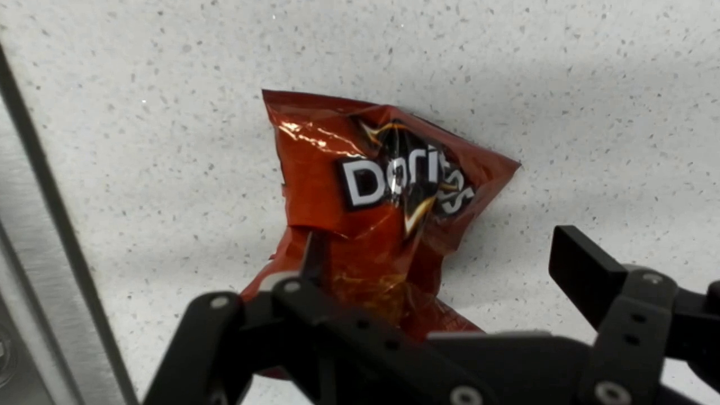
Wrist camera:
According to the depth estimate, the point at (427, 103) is 20.7cm from the camera.
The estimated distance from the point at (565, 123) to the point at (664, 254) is 12.5cm.
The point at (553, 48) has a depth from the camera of 20.3cm.
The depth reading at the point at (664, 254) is 26.6cm.
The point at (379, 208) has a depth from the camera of 17.9cm.
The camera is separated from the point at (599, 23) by 20.1cm.
